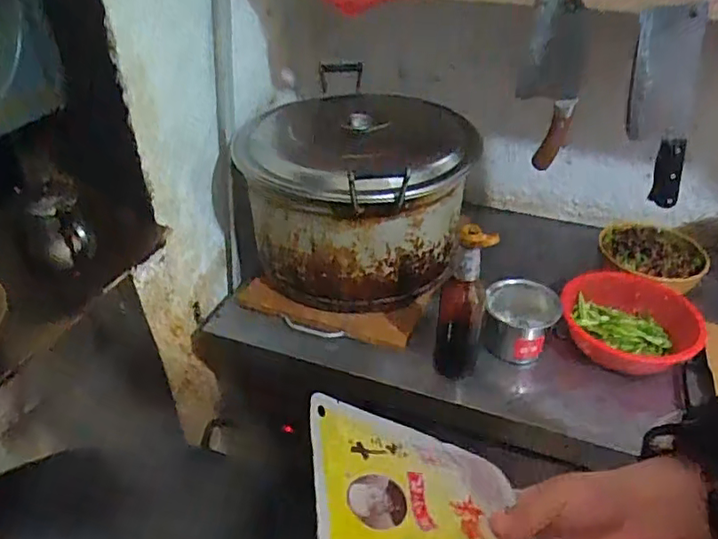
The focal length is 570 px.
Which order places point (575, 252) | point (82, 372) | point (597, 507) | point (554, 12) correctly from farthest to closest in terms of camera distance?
point (575, 252) → point (82, 372) → point (554, 12) → point (597, 507)

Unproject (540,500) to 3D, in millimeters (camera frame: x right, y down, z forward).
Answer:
(120, 152, 375)

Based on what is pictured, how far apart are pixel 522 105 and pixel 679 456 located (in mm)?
626

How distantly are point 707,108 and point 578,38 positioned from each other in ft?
0.916

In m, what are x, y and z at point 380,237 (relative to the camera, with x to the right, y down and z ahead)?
(0.031, -0.045, 0.813)

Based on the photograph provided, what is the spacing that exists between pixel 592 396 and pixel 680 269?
0.880ft

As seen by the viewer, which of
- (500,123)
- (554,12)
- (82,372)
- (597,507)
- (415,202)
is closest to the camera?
(597,507)

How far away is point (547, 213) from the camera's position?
48.23 inches

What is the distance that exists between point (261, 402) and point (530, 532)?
1.716 ft

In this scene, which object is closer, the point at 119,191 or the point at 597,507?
the point at 597,507

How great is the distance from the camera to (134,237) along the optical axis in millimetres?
735

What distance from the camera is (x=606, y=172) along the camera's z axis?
3.668 ft

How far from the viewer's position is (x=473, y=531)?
0.338 m

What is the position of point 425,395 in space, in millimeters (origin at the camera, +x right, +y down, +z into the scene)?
(98, 186, 841)

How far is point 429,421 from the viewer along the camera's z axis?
2.765 ft

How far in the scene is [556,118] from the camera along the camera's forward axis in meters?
0.742

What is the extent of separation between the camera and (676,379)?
78.9 cm

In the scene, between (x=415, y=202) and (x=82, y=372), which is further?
(x=415, y=202)

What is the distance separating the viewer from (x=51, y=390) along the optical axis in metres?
0.646

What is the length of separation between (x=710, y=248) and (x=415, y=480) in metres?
0.790

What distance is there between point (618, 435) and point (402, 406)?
0.303m

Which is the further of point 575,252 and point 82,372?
point 575,252

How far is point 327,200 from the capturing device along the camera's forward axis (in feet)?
2.476
